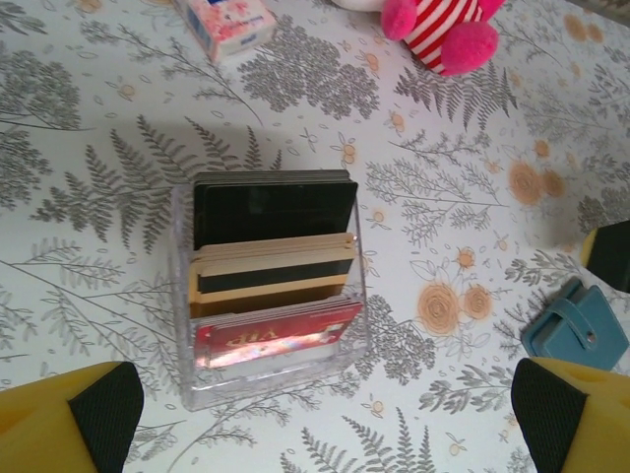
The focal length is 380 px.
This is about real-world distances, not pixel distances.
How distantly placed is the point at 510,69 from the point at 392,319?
1.037 feet

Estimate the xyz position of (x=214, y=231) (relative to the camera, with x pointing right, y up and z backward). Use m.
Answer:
(-0.053, 0.003, -0.196)

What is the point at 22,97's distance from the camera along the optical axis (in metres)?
0.227

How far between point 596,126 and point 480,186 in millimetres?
223

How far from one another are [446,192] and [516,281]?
0.344ft

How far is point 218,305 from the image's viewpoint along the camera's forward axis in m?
0.203

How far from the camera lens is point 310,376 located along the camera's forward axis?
256mm

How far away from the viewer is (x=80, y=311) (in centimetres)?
21.4

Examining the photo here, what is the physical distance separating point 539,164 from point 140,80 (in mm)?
381

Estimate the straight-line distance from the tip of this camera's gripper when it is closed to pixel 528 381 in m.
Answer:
0.047

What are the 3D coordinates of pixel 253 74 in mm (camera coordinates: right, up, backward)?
(-49, 124, -291)

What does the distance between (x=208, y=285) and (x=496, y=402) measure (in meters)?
0.257

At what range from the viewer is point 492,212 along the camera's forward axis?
0.356 meters

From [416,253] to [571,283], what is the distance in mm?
185

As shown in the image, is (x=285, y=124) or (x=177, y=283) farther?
(x=285, y=124)

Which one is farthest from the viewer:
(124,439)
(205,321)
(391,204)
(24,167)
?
(391,204)

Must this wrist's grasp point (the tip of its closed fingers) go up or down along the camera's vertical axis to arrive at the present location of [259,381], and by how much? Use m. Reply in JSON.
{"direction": "down", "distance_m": 0.057}

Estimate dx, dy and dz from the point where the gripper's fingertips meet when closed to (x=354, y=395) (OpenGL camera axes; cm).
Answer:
(2.3, -7.5, -17.1)

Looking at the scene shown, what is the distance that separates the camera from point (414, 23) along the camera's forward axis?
298 mm

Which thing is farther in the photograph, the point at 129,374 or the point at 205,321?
the point at 205,321

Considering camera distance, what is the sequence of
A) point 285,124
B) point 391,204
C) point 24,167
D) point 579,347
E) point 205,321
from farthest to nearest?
point 579,347 > point 391,204 > point 285,124 > point 24,167 > point 205,321

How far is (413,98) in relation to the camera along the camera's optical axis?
0.350m

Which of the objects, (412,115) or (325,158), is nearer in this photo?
(325,158)

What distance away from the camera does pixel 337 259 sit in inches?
8.55

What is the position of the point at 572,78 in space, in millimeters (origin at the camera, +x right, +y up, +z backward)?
(307, 192, -459)

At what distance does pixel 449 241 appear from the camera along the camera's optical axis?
0.328 metres

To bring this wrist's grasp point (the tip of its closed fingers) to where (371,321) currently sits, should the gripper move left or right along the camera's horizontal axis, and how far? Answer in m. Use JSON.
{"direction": "right", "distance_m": 0.037}
